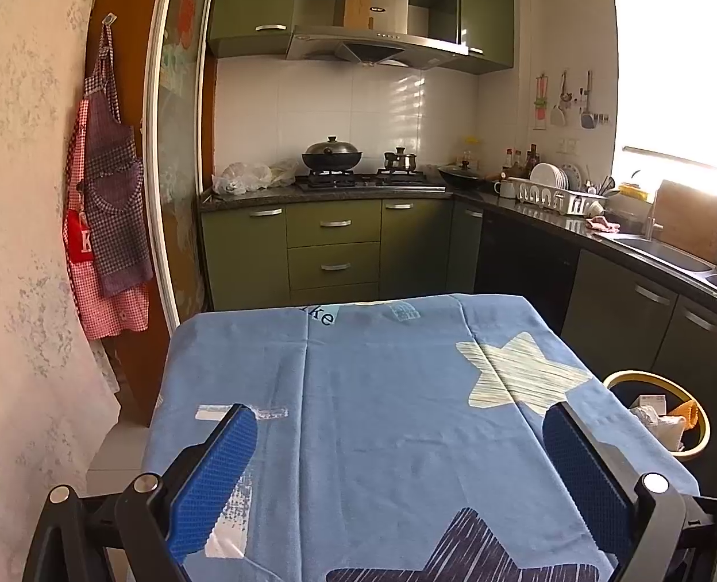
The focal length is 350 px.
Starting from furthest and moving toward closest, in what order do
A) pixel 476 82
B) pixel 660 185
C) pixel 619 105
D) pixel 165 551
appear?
pixel 476 82
pixel 619 105
pixel 660 185
pixel 165 551

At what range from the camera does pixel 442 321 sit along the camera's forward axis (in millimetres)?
583

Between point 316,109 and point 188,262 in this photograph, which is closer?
point 188,262

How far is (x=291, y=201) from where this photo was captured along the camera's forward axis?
157.2cm

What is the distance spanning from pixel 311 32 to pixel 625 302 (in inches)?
67.24

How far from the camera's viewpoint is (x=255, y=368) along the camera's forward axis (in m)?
0.471

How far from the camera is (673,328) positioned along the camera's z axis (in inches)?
26.17

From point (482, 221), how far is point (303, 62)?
1398mm

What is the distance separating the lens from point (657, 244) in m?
0.997

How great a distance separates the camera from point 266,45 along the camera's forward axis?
1515 millimetres

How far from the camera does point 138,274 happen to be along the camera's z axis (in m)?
0.945

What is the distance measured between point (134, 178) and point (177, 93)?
18.93 inches

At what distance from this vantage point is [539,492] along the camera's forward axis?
0.270 m

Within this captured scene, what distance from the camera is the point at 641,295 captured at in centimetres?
77.5

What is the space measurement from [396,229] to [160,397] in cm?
149.6

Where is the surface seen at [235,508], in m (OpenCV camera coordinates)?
(-0.119, 0.196, 0.267)

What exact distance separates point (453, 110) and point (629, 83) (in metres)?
1.211

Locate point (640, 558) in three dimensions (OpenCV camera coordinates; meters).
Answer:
(0.050, 0.048, 0.034)

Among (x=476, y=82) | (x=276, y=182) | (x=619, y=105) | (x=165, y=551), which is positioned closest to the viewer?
(x=165, y=551)

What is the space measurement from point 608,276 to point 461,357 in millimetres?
748

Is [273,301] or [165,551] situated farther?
[273,301]

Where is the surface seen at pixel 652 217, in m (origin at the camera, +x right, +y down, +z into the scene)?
(1.169, -0.324, 1.036)

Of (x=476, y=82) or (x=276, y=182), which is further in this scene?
(x=476, y=82)
